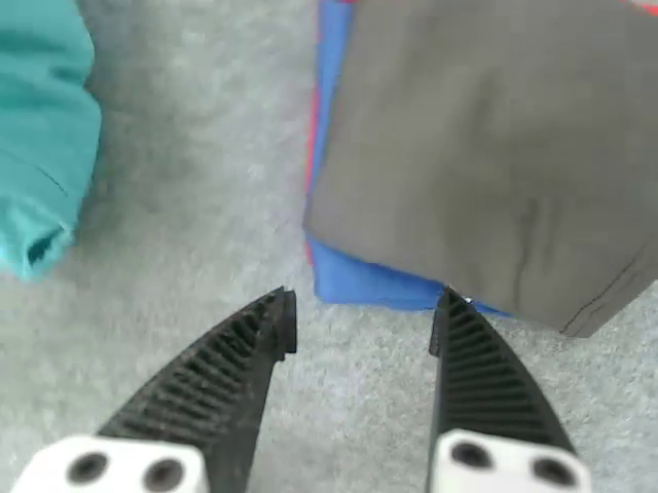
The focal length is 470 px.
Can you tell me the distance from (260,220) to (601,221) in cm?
16.6

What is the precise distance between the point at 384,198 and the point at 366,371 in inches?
4.90

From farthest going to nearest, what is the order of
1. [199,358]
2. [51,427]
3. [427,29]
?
[51,427] > [427,29] > [199,358]

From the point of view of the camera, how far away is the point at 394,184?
0.649 feet

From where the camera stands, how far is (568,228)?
21.2 cm

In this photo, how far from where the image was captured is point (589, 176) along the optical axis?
0.208 metres

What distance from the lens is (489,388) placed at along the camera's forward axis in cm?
9.4

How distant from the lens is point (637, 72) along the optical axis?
0.663 ft

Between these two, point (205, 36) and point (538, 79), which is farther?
point (205, 36)

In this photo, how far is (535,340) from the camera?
279 mm

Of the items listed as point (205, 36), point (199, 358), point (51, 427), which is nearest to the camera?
point (199, 358)

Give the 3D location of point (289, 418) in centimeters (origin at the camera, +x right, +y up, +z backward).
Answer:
(-2.0, -10.7, -28.2)

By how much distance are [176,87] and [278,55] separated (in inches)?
2.13

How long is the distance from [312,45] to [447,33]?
7.1 centimetres

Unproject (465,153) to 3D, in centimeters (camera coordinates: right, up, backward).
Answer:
(6.1, 3.8, -20.0)

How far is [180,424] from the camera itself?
0.281 feet

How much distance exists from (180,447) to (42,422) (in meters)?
0.254

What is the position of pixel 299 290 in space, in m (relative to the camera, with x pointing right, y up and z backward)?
(-0.013, -0.028, -0.264)

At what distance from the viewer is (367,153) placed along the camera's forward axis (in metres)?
0.198

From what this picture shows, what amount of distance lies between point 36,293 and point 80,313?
0.026 meters

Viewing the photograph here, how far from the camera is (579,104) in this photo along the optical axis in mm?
203

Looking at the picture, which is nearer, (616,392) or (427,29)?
(427,29)

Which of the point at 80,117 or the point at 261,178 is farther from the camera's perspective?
the point at 261,178
